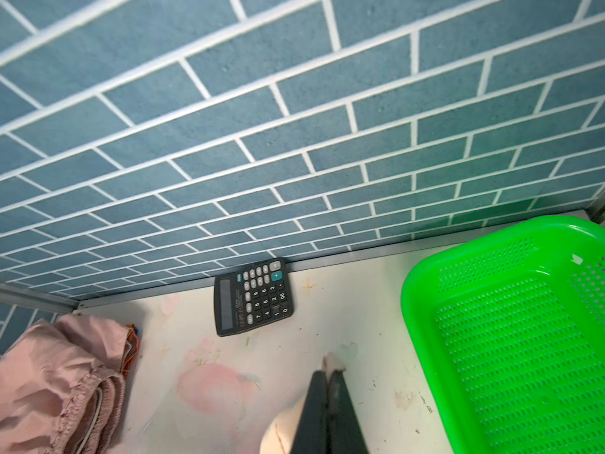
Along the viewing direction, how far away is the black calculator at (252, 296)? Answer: Approx. 50.3 centimetres
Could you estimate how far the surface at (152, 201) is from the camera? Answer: Approx. 38.3 centimetres
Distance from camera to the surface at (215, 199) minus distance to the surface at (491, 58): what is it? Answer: Approx. 16.9 centimetres
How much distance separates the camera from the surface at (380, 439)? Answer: Approx. 34.9 centimetres
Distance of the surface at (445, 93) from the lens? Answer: Approx. 23.7 centimetres
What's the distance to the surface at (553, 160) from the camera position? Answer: Approx. 30.5 centimetres
